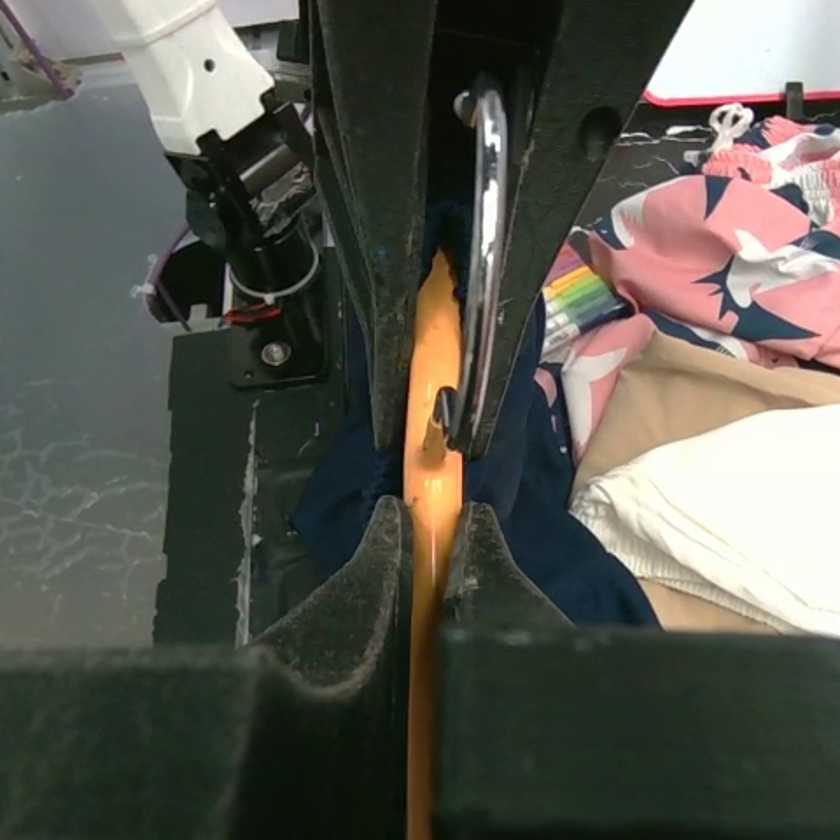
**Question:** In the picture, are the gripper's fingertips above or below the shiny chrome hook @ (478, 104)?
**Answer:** Below

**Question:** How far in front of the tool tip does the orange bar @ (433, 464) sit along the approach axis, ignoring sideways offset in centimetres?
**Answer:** 0.5 centimetres

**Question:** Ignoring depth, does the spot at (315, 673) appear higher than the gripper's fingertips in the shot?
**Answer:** No

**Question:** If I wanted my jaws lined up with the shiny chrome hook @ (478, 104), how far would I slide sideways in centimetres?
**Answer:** Right by 0.8 centimetres

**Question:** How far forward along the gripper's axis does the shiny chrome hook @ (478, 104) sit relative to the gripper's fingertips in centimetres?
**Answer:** 5.4 centimetres

